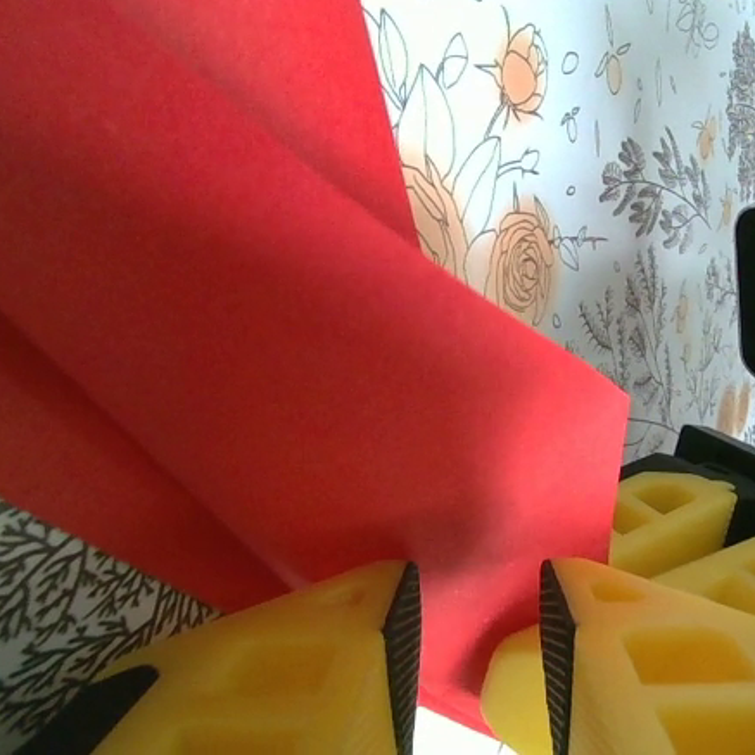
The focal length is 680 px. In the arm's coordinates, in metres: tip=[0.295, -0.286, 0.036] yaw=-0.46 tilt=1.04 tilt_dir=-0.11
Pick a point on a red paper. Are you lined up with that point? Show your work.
Red paper: at (355, 410)
Spot straight below the gripper: (442, 576)
Gap right in the picture ≈ -0.015 m
Gap up in the picture ≈ 0.027 m
Picture right, in the arm's axes = (cos(yaw), sin(yaw)) = (cos(-0.46), sin(-0.46)) = (0.896, -0.444)
Picture up, in the arm's axes = (-sin(yaw), cos(yaw)) = (0.444, 0.896)
Move = gap right × picture right + gap up × picture up = -0.015 × (0.896, -0.444) + 0.027 × (0.444, 0.896) = (-0.001, 0.031) m
Goal = tip + move = (0.295, -0.286) + (-0.001, 0.031) = (0.294, -0.255) m
Length of the move = √((-0.001)² + 0.031²) = 0.031 m
Lined up (within 0.02 m)? 0.031 ≥ 0.02, so no
